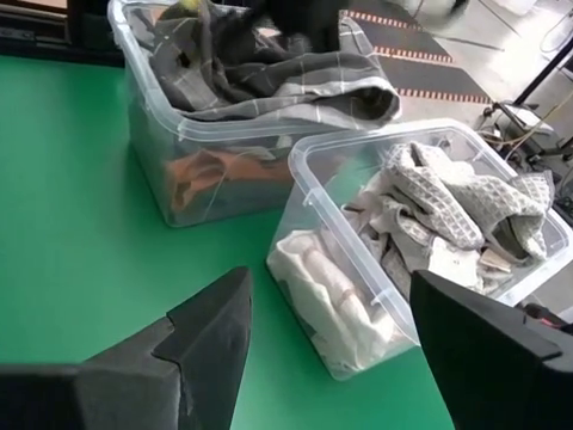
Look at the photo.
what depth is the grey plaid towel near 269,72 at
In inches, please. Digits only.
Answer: 11.4
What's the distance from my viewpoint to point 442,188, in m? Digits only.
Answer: 0.239
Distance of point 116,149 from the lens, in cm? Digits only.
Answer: 38.7
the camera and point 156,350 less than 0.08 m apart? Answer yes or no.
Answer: Yes.
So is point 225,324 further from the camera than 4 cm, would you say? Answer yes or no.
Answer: Yes.
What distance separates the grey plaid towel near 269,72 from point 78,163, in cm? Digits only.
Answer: 20.1
